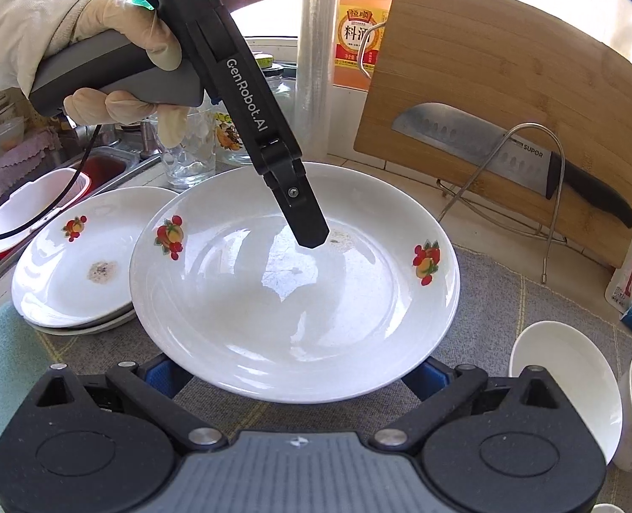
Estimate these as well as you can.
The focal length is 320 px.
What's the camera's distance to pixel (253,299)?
I'd say 15.6 centimeters.
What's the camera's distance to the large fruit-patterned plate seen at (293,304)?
I'd say 15.7 centimeters.
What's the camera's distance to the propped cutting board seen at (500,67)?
I'd say 24.6 centimeters.
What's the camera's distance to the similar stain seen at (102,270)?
I'd say 22.8 centimeters.
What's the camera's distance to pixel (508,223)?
I'd say 35.6 centimeters.
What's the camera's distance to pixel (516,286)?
I'd say 27.1 centimeters.
